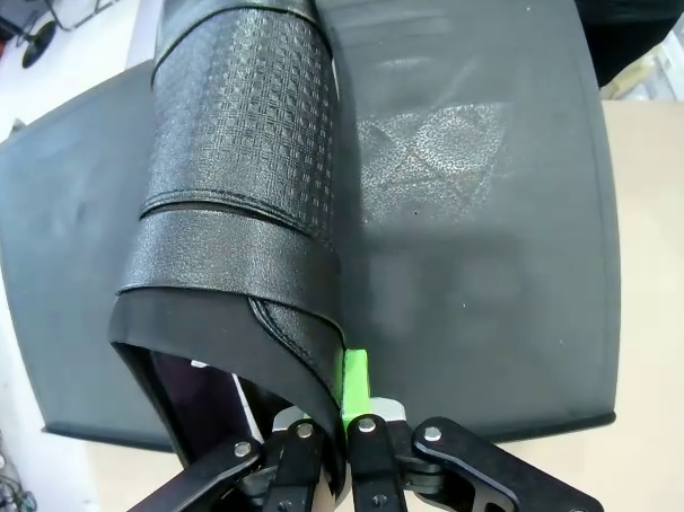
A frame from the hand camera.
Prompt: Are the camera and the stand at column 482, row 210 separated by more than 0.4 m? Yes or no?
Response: no

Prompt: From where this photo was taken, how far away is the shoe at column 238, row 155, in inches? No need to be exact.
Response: 4

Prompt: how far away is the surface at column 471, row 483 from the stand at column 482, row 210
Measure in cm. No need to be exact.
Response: 14

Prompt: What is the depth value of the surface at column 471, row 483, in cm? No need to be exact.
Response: 8

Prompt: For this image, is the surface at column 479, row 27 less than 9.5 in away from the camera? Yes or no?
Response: yes

